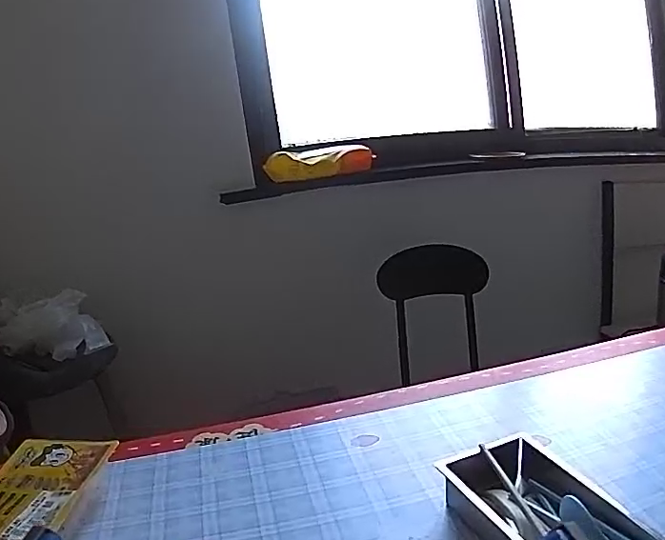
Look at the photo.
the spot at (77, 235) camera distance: 1.26 m
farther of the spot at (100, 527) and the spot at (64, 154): The spot at (64, 154)
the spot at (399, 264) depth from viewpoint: 1.28 m
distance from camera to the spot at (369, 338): 1.46 m
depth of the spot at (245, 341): 1.39 m
